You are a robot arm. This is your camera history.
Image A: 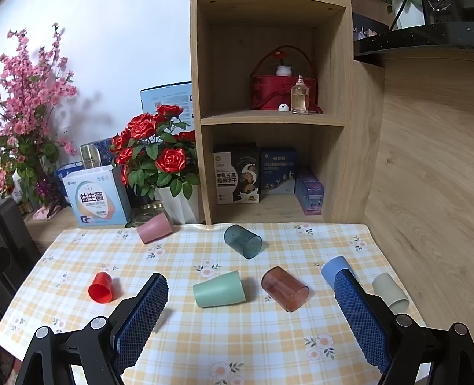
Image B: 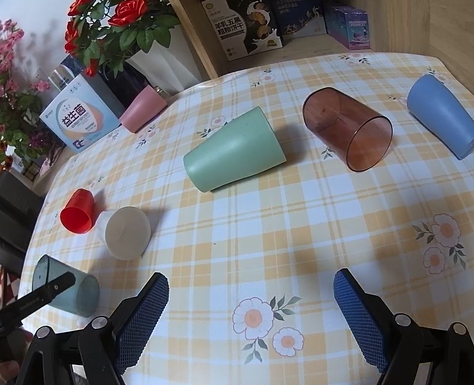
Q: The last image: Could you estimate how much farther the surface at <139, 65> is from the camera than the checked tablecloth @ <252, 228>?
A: 0.197 m.
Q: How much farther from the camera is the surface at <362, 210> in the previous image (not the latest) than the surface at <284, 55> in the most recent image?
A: 0.177 m.
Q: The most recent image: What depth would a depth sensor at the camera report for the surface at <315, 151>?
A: 0.264 m.
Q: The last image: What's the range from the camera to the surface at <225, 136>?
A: 0.239 m.
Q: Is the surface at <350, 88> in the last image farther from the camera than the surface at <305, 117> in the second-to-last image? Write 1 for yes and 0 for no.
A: 0
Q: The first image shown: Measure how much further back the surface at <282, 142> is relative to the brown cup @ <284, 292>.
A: 0.552 m.
